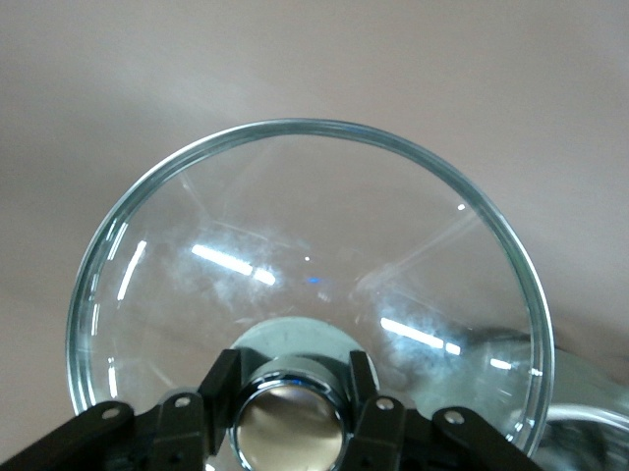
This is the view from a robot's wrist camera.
<question>What's the camera's distance to the surface at (221, 389)?</question>
<answer>approximately 12.9 centimetres</answer>
<question>Going by depth from the camera, is the surface at (56, 39) the nearer one relative to the surface at (382, 418)? Reply YES or NO.</question>
<answer>NO</answer>
<question>From the camera, how far is the surface at (574, 82)?</question>
<answer>approximately 37.8 centimetres</answer>
<question>Find the depth of the surface at (605, 293).</question>
<answer>approximately 40.9 centimetres</answer>
<question>I'd like the distance from the camera to the surface at (162, 41).</question>
<answer>approximately 40.5 centimetres</answer>
<question>Tell me the distance between the camera and the surface at (372, 203).</question>
<answer>approximately 39.0 centimetres</answer>
<question>What's the 3D distance the surface at (221, 389) to the surface at (382, 418)?</question>
<answer>approximately 5.5 centimetres</answer>
<question>Give the 3D distance separating the surface at (574, 82) and the surface at (605, 293).</question>
<answer>approximately 22.5 centimetres</answer>
